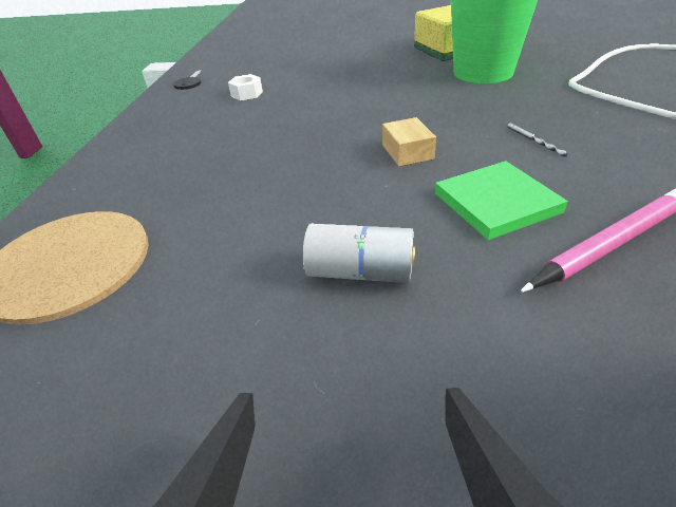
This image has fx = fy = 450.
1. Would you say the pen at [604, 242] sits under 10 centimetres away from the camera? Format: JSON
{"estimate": false}
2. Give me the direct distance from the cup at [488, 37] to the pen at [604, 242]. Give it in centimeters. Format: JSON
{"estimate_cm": 23}
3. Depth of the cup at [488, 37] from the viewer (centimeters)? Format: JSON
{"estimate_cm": 37}
